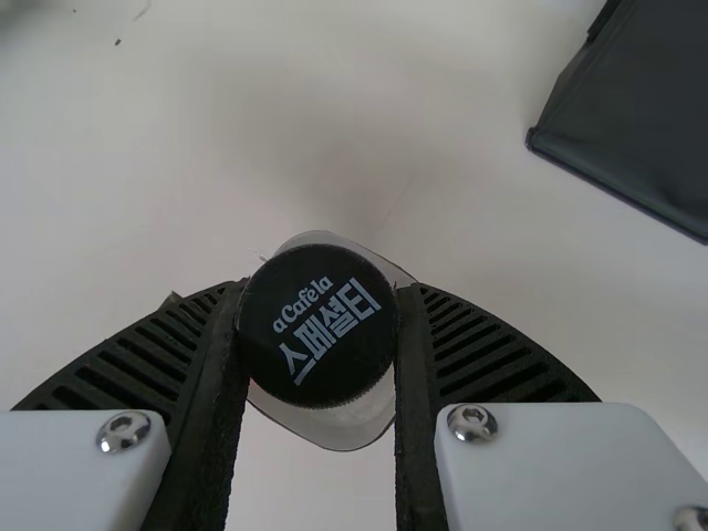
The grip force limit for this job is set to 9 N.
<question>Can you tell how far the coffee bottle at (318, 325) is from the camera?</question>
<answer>approximately 9.5 centimeters</answer>
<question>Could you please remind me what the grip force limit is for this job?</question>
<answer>9 N</answer>
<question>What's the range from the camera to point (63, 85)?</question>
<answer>approximately 37.0 centimeters</answer>
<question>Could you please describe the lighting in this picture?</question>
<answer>The lighting is soft and fairly even, with only faint shadows on the pale surface.</answer>
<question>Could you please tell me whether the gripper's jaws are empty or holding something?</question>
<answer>Holding something</answer>
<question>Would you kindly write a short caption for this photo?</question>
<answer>A robot gripper holds a bottle with a black cap above a pale surface.</answer>
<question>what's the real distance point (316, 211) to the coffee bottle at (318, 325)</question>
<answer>approximately 24.7 centimeters</answer>
